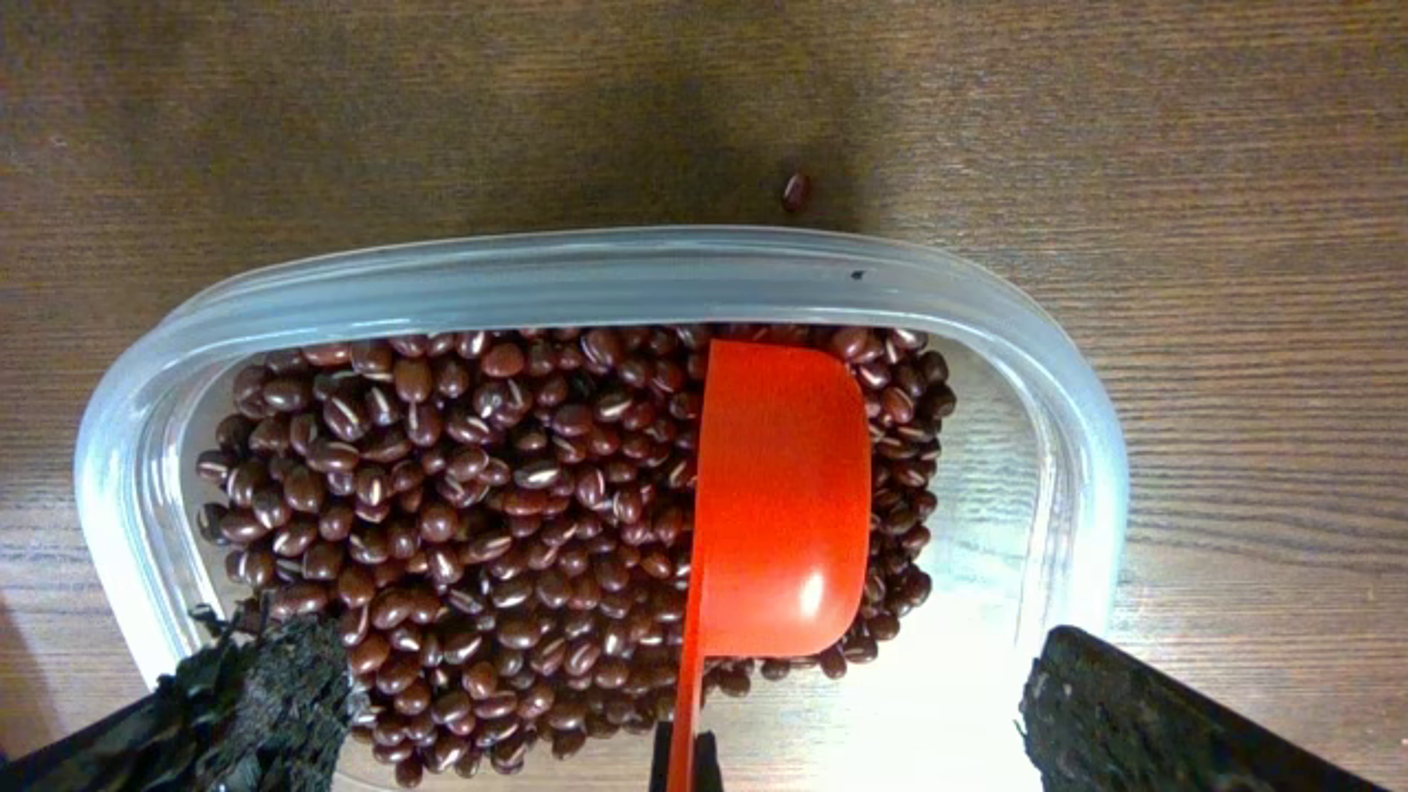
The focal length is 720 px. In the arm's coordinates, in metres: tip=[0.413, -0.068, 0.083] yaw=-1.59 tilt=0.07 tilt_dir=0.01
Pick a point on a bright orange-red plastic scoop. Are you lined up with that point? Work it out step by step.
Bright orange-red plastic scoop: pixel (784, 436)
Where the gripper would land: (697, 579)
Error right in the image ≈ 0.014 m
Error up in the image ≈ 0.020 m
Image right, in the arm's axes = (cos(yaw), sin(yaw)) = (cos(-1.59), sin(-1.59)) = (-0.019, -1.000)
Image up, in the arm's axes = (-sin(yaw), cos(yaw)) = (1.000, -0.019)
Move = error right × image right + error up × image up = 0.014 × (-0.019, -1.000) + 0.020 × (1.000, -0.019) = (0.020, -0.014) m
New position = tip + move = (0.413, -0.068) + (0.020, -0.014) = (0.433, -0.082) m
Distance to move = √(0.020² + (-0.014)²) = 0.024 m
Lined up (within 0.02 m)? 0.024 ≥ 0.02, so no
